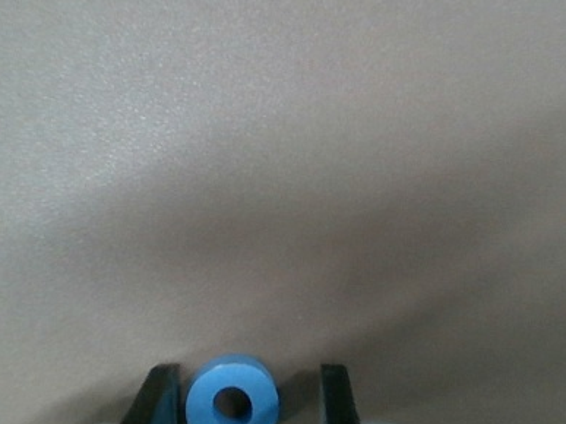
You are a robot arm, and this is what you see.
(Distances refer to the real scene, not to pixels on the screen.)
[INFO] distance pixel (448, 367) to pixel (565, 149): 2.9 inches
[INFO] depth of pixel (125, 221): 6.1 inches
[INFO] pixel (119, 67) range from camera: 6.0 inches
[INFO] pixel (448, 367) observed depth: 6.7 inches
[INFO] estimated depth of pixel (195, 269): 6.2 inches
[INFO] pixel (565, 149) camera depth: 6.6 inches
[INFO] pixel (84, 205) camera depth: 6.1 inches
